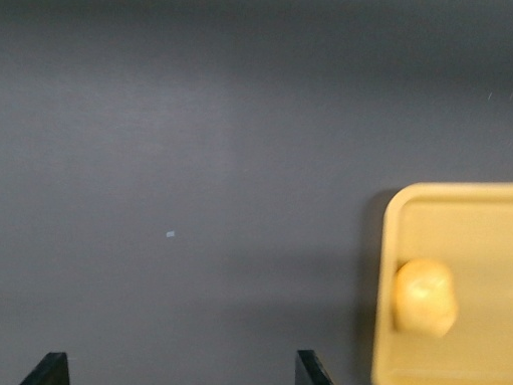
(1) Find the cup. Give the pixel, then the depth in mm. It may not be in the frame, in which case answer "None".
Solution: None
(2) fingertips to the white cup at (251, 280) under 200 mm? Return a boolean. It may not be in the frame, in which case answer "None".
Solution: None
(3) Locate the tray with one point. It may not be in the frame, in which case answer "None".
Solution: (465, 200)
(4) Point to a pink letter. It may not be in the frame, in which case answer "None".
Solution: None
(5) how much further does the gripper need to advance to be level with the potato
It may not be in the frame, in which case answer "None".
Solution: 261 mm
